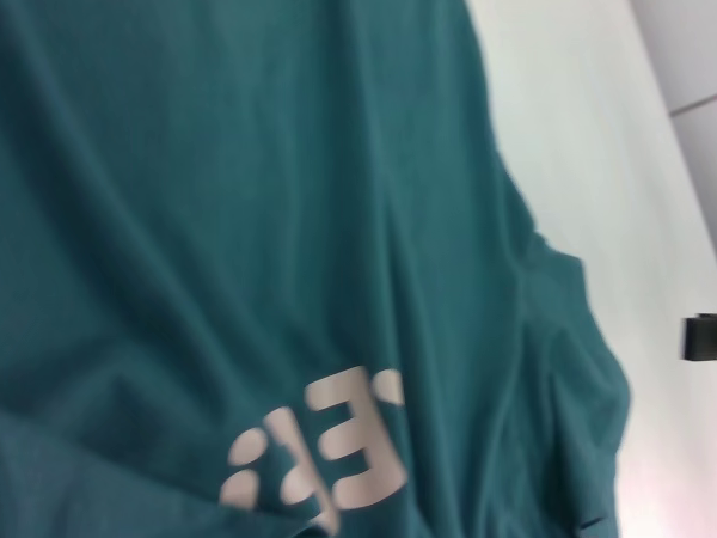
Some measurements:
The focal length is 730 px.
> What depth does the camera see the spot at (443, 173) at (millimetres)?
404 millimetres
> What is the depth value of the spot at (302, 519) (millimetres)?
265 millimetres
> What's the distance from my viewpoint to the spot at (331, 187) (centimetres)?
32.8 centimetres
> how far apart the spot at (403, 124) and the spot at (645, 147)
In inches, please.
14.2 inches
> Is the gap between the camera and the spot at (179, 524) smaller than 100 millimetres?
nope
